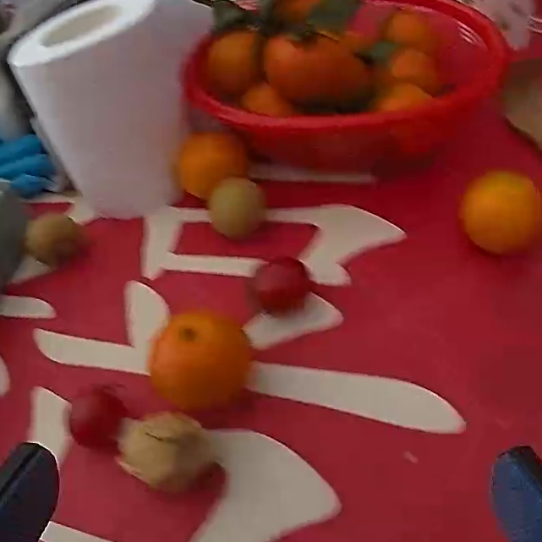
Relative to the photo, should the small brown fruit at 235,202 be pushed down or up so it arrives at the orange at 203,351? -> Down.
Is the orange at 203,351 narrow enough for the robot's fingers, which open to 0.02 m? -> No.
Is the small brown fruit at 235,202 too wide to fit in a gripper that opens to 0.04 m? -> No.
